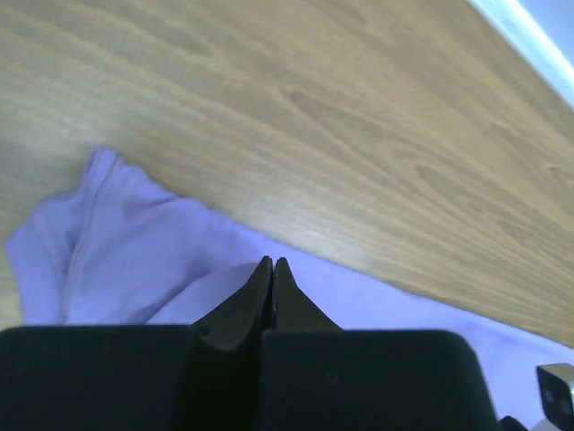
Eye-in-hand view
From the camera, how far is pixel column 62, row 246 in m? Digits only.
0.172
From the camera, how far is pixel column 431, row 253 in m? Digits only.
0.294
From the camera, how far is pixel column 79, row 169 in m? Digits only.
0.185
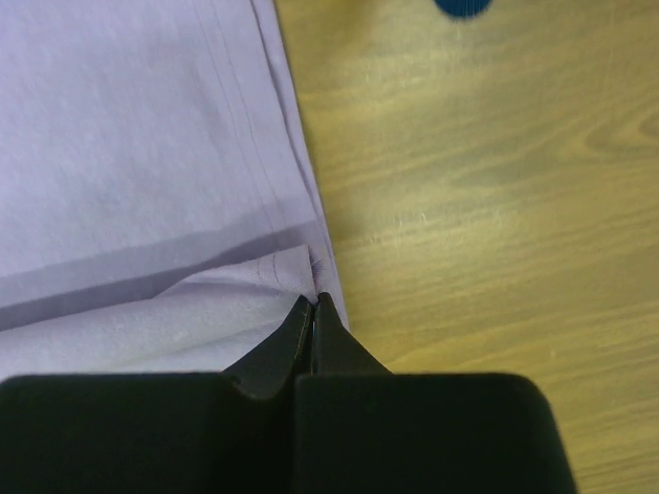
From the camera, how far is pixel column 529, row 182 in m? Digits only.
0.175
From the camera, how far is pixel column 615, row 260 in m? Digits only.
0.192
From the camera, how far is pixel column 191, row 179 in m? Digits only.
0.167
